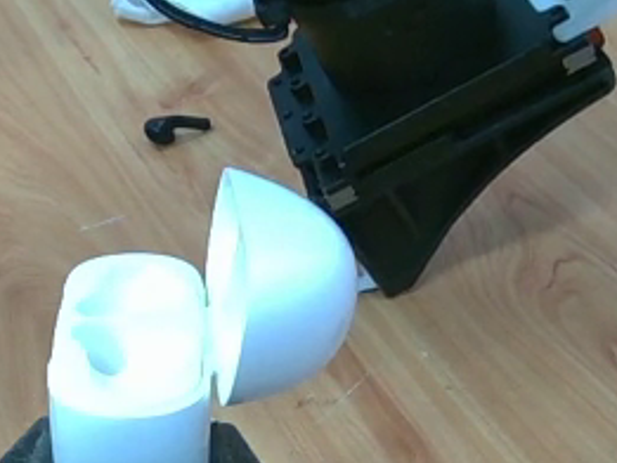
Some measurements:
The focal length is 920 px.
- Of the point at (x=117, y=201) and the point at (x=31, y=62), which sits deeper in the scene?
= point at (x=31, y=62)
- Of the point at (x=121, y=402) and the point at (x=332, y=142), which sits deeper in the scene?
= point at (x=332, y=142)
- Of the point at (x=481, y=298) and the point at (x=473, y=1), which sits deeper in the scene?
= point at (x=481, y=298)
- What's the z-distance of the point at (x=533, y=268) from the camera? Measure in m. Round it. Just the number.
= 0.39
